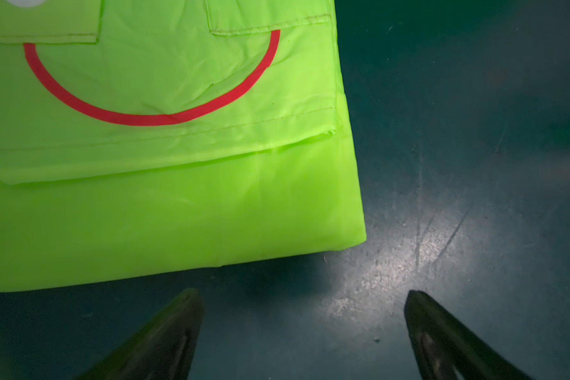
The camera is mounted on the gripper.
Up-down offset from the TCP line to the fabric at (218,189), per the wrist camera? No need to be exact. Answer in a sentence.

I'd say 3 cm up.

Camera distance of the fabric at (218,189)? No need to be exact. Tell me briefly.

About 12 cm from the camera.

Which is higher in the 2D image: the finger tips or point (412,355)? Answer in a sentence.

The finger tips are higher in the 2D image.

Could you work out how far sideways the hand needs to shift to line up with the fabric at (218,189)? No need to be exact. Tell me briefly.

5 cm left to line up with the fabric at (218,189).

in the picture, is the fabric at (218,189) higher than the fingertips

Yes.

